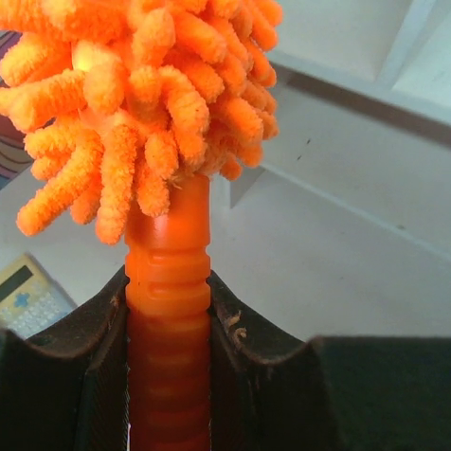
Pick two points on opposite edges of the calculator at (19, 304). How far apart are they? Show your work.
True size ≈ 7.5 cm
Opposite edges: (0, 322), (49, 279)
Size in the image = sqrt((49 - 0)^2 + (322 - 279)^2) = 65 px
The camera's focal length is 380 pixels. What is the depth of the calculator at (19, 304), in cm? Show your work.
Depth = focal length * true size / size in the image = 380 * 7.5 / 65 = 43.8 cm
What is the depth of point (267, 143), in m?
0.40
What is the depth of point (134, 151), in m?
0.09
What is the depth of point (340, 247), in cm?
45.7
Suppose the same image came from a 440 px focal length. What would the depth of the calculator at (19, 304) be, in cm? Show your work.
Depth = focal length * true size / size in the image = 440 * 7.5 / 65 = 50.8 cm
